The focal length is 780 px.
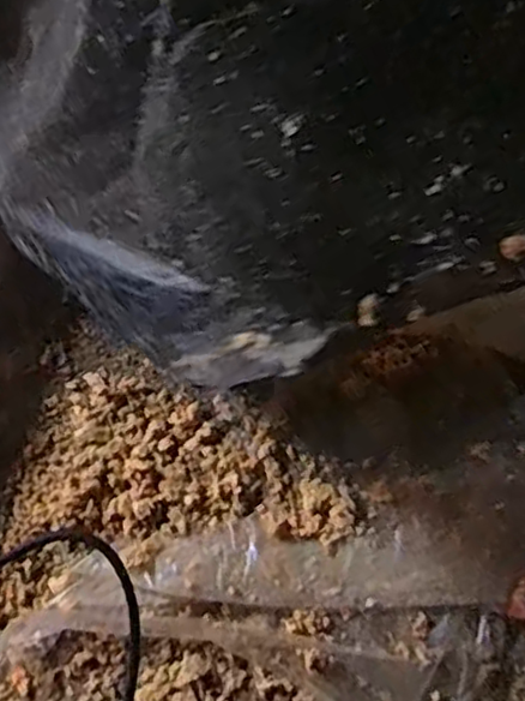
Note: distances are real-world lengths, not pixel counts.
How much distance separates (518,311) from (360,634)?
270 mm

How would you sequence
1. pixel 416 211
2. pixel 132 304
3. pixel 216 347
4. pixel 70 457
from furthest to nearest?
pixel 70 457 → pixel 132 304 → pixel 216 347 → pixel 416 211

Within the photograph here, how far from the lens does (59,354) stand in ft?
1.953

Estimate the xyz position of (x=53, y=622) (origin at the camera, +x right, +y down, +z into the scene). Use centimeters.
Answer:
(-14.7, 19.1, 53.7)

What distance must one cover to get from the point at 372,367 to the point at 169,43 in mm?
346

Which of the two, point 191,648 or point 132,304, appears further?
point 191,648

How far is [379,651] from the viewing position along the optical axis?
0.549m

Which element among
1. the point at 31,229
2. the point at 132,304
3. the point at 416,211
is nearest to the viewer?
the point at 416,211

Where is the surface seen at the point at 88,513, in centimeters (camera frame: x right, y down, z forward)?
(-12.8, 11.9, 56.0)

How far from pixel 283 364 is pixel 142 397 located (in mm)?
230

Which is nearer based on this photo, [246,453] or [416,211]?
[416,211]

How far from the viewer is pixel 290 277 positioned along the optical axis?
14.26 inches

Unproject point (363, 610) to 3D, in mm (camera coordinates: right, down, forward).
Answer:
(71, 184, 554)

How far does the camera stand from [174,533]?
1.841 feet

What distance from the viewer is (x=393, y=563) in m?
0.568

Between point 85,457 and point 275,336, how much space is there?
24.3 cm

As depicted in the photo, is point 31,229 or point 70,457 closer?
point 31,229

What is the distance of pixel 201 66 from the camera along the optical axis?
0.320m

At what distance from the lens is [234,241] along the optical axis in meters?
0.374

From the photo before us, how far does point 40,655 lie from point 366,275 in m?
0.373

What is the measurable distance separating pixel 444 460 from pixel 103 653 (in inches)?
11.28

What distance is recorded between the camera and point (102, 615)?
1.758 feet

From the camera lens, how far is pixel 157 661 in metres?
0.541
